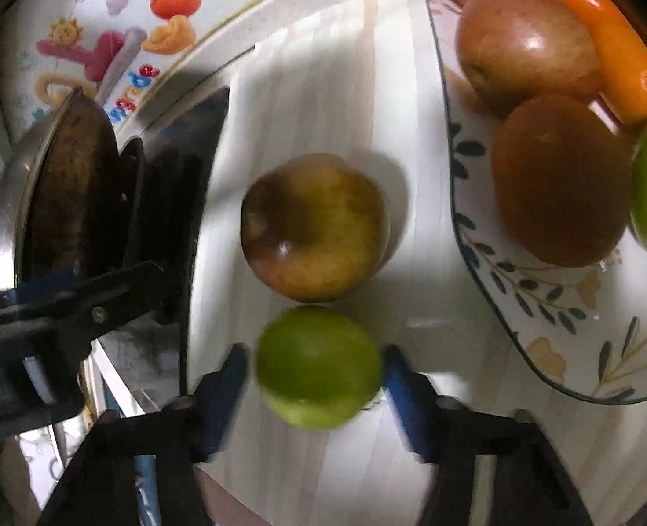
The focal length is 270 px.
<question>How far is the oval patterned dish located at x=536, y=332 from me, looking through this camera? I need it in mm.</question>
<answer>About 72 millimetres</answer>
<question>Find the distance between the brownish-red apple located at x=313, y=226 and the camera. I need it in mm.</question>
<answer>About 93 millimetres</answer>
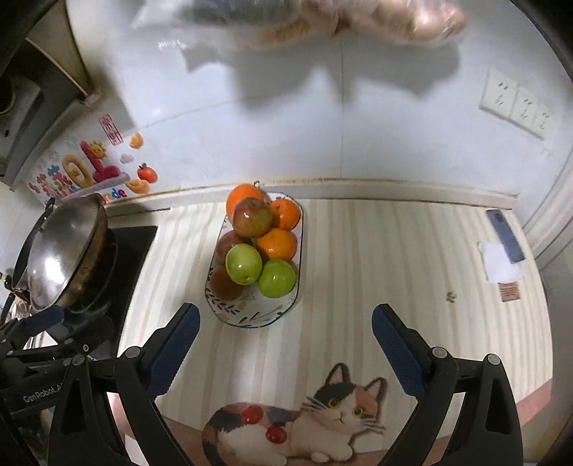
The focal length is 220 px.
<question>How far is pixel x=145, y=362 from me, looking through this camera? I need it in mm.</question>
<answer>About 60 millimetres</answer>
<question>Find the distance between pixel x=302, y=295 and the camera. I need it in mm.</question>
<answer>About 360 millimetres</answer>
